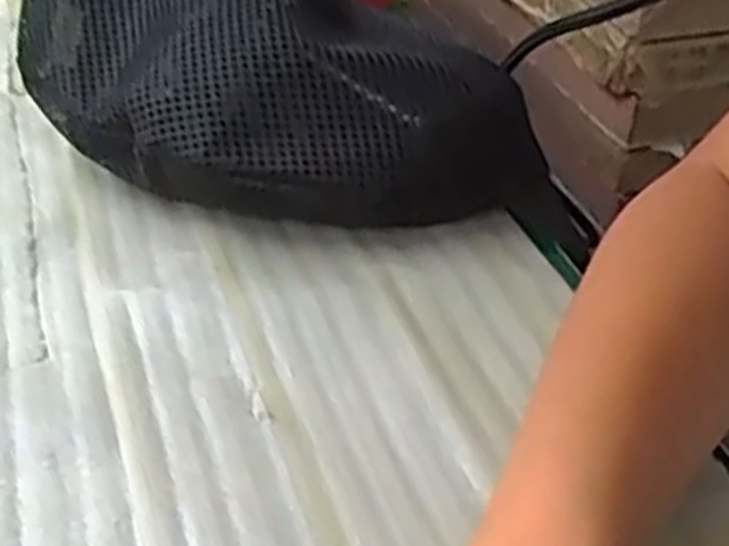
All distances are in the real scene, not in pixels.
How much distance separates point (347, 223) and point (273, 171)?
0.039m

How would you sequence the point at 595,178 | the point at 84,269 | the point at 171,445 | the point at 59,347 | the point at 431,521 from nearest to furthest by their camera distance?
the point at 431,521 → the point at 171,445 → the point at 59,347 → the point at 84,269 → the point at 595,178

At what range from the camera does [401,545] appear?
286mm

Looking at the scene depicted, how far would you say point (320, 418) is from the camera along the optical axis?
33.3 cm

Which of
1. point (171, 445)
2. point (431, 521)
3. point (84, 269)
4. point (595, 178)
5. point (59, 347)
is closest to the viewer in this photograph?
point (431, 521)

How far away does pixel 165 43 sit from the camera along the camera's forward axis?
1.425ft

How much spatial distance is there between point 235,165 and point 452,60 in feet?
0.312

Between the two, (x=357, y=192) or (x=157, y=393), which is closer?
(x=157, y=393)

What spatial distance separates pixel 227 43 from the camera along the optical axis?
1.373ft

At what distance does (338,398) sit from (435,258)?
0.296ft

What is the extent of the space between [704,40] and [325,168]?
2.044 ft

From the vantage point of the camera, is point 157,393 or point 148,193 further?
point 148,193

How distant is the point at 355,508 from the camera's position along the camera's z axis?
0.982 feet

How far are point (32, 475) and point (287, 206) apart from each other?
150 mm

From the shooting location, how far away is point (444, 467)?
1.025 ft

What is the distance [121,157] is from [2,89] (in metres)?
0.151

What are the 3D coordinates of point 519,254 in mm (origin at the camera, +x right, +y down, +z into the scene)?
(61, -7, 411)

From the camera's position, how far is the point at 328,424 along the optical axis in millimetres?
331

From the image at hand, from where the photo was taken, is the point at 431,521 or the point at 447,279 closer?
the point at 431,521

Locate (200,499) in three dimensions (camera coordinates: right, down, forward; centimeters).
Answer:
(-4.9, 6.7, 30.5)

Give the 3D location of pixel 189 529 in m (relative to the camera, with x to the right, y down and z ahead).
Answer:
(-0.050, 0.074, 0.296)

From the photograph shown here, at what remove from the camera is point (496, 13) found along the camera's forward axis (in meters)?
1.185

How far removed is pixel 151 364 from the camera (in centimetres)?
35.8
